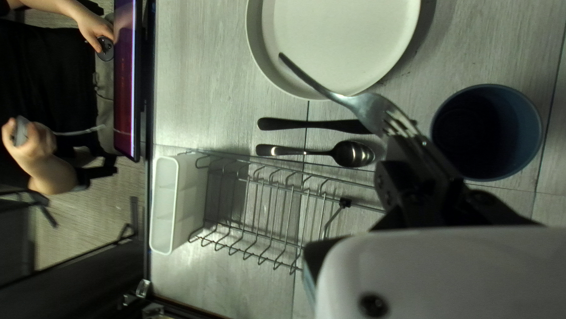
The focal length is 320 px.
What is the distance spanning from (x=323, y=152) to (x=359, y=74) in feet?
0.411

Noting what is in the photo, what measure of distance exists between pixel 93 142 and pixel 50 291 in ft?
2.187

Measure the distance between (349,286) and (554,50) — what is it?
1.531ft

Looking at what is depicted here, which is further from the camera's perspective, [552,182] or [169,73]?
[169,73]

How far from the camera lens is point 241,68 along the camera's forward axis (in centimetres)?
53.4

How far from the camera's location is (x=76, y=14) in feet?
2.981

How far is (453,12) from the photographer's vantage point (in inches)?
16.32

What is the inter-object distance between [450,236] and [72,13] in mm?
1134

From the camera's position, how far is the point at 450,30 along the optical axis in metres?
0.418

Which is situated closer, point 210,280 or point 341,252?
point 341,252

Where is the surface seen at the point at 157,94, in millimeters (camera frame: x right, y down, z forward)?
(-231, -119, 602)

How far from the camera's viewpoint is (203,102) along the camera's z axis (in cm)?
56.7

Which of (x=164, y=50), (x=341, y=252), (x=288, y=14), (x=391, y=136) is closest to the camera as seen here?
(x=341, y=252)

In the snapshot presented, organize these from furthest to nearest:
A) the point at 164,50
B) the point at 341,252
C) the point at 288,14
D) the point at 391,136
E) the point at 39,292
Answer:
1. the point at 39,292
2. the point at 164,50
3. the point at 288,14
4. the point at 391,136
5. the point at 341,252

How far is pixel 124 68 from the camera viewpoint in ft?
2.114

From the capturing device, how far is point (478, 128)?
1.348 feet

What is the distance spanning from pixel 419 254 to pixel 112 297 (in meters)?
1.507

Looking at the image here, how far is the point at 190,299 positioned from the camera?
622 millimetres

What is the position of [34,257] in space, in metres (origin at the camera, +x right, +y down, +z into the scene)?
(-1.773, 0.724, 2.303)

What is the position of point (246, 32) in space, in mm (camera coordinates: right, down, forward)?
(-52, -193, 495)

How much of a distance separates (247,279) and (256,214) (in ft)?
0.400

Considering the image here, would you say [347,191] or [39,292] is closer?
[347,191]

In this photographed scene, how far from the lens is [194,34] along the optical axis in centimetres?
55.9
